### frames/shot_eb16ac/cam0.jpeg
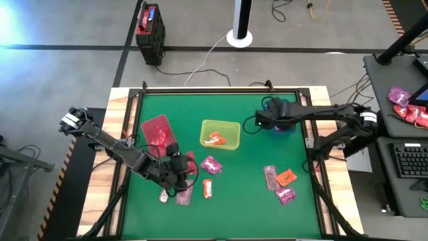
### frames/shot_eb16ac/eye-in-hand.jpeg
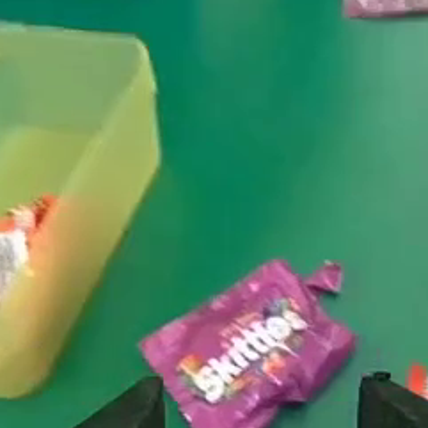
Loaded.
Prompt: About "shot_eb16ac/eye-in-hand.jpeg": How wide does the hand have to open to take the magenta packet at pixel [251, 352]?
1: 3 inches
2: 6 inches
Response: 1

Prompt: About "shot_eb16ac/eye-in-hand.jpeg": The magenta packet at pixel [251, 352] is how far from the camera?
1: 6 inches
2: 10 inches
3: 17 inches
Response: 2

